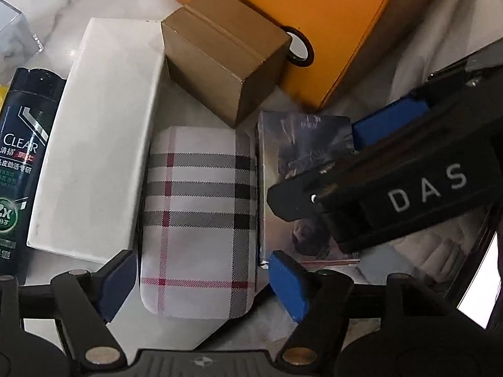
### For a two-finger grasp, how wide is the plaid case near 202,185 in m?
0.060

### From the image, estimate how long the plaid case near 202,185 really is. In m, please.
0.102

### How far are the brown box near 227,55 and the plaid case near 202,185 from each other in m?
0.068

